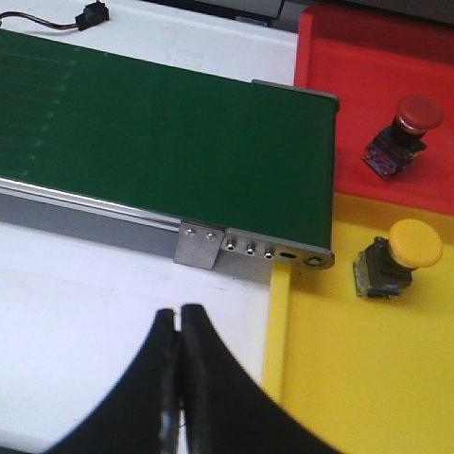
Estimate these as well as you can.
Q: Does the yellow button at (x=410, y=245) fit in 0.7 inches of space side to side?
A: No
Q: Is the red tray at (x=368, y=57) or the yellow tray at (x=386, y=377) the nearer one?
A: The yellow tray
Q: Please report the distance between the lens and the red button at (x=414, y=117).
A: 39.1 centimetres
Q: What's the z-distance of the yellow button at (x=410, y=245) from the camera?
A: 33.1 centimetres
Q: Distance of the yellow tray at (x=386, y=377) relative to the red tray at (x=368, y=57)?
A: 36.2 centimetres
